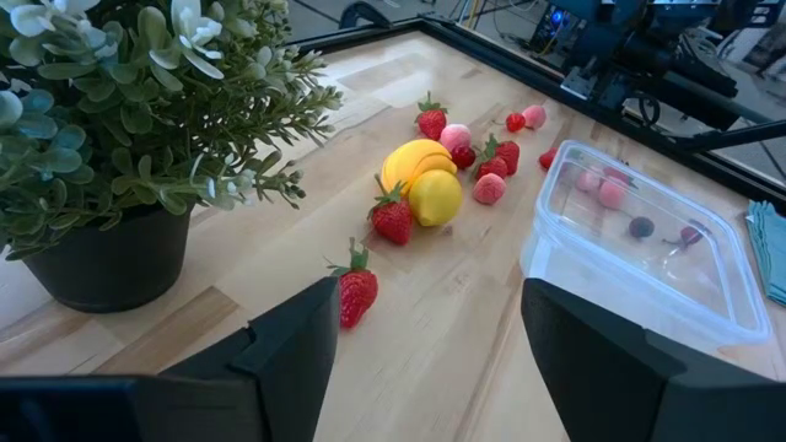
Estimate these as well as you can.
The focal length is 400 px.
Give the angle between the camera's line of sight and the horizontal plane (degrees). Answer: 45°.
